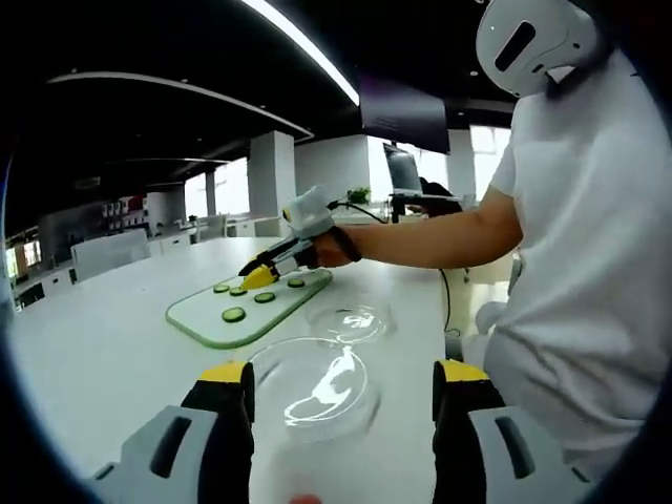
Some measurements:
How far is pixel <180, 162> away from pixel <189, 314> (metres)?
Estimated: 6.693 m.

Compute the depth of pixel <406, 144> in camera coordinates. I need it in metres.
That's 0.917 m.

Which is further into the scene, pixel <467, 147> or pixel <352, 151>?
Farther: pixel <352, 151>

